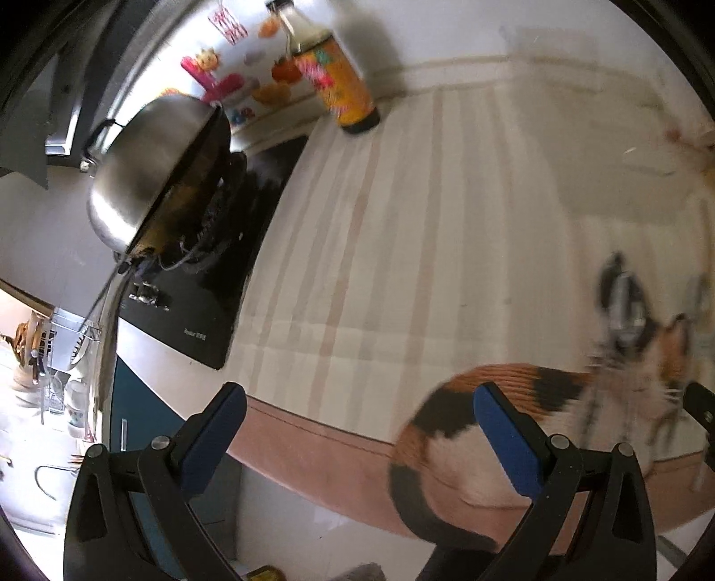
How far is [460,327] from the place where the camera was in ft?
0.607

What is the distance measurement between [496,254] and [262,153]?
40.3cm

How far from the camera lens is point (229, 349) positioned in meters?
0.271

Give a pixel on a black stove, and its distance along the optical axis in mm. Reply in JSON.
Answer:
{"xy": [224, 286], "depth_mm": 308}

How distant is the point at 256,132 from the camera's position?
432mm

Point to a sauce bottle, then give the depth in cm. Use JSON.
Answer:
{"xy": [335, 81], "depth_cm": 25.4}

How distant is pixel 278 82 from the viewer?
12.82 inches

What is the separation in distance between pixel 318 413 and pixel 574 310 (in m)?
0.210

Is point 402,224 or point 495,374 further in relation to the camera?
point 402,224

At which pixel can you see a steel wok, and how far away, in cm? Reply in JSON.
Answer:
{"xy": [152, 170], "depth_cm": 17.9}

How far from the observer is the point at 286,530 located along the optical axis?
832mm

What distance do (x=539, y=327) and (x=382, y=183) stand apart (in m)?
0.199

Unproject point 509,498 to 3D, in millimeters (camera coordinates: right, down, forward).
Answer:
(98, 128, 124)

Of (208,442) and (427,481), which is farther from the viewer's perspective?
(427,481)

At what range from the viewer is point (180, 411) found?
0.915ft

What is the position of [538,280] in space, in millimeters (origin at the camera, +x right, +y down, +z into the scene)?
(132, -16, 170)

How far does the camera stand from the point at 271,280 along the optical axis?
0.278 m

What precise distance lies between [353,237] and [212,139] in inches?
7.27

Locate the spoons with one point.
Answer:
[626,309]

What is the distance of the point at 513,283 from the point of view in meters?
0.178
